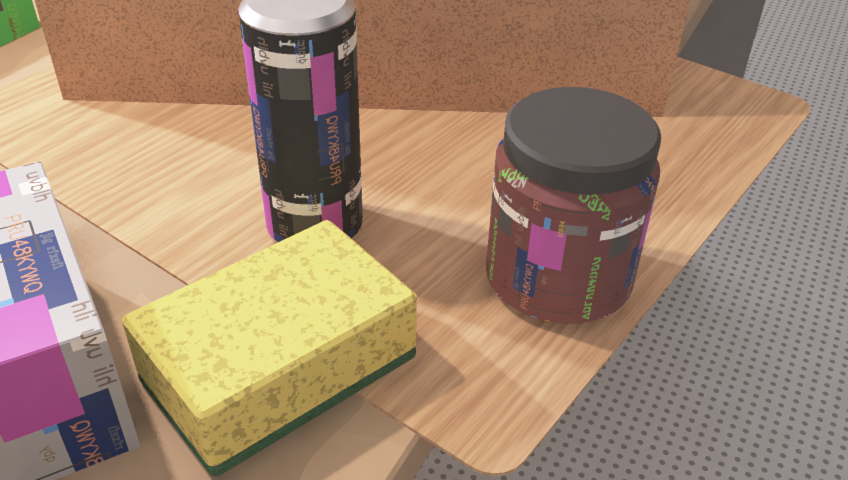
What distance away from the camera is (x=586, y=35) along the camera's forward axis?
536 millimetres

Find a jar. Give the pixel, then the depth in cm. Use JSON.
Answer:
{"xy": [571, 203], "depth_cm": 37.2}

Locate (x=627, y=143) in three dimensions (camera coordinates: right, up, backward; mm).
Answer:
(89, 42, -376)

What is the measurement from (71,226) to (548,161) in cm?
27.3

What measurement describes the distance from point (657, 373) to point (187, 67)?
937 mm

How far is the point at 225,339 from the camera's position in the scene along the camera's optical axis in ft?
1.17

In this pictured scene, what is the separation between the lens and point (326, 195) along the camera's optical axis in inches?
17.06

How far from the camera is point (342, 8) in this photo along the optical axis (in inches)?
15.18

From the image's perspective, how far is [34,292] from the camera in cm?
33.3

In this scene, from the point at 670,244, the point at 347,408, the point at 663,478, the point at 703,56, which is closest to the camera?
the point at 347,408

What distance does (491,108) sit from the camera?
0.57 metres

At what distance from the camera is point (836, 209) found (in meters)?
1.60

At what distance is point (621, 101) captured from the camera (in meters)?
0.40

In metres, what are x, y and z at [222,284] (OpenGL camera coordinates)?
(-0.089, -0.020, -0.382)

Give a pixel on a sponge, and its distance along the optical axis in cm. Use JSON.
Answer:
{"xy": [271, 342], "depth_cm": 35.6}

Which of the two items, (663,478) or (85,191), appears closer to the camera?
(85,191)

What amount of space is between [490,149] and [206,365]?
0.26 meters

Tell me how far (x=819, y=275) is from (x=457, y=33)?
3.751 ft

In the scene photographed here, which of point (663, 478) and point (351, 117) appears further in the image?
point (663, 478)
